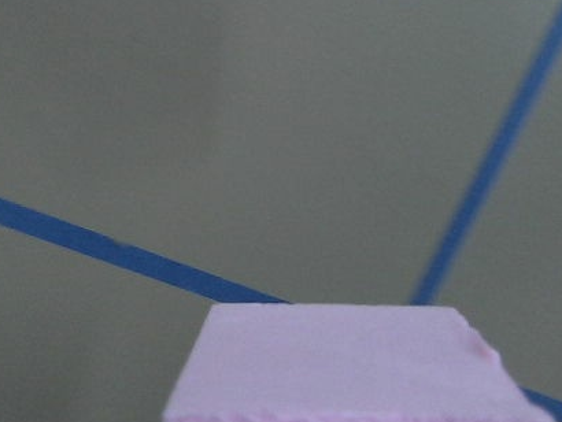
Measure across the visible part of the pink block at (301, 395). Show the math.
True size ≈ 4.6 cm
Endpoints: (172, 395), (522, 395)
Size in the image = 522 - 172 = 350 px
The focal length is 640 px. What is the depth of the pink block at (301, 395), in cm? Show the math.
Depth = focal length × true size / size in the image = 640 × 4.6 / 350 = 8.4 cm
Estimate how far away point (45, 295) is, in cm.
24.5
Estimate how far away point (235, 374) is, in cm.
8.8
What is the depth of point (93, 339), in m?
0.250
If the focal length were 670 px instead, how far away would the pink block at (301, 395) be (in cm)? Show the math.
Depth = focal length × true size / size in the image = 670 × 4.6 / 350 = 8.8 cm
